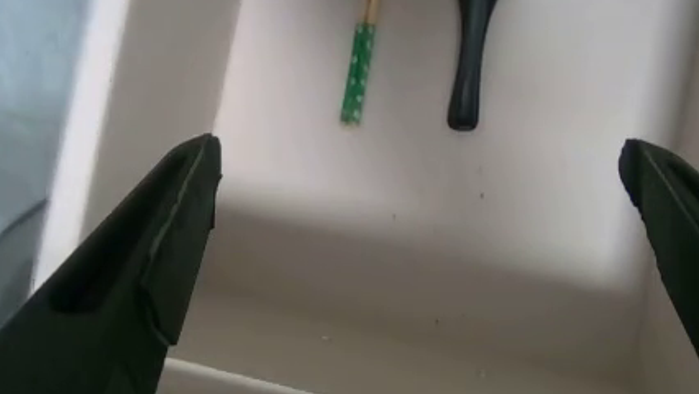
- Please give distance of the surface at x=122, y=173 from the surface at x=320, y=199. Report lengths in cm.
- My estimate is 15.3 centimeters.
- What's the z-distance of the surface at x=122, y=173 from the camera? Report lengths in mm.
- Close to 299 millimeters.
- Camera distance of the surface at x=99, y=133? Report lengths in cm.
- Estimated at 27.2 centimeters.
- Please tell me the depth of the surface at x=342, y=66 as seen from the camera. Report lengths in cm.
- 40.5 centimeters or so.
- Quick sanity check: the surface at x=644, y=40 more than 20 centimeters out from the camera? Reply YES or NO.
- YES
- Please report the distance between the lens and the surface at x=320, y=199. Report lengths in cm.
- The depth is 41.2 centimeters.
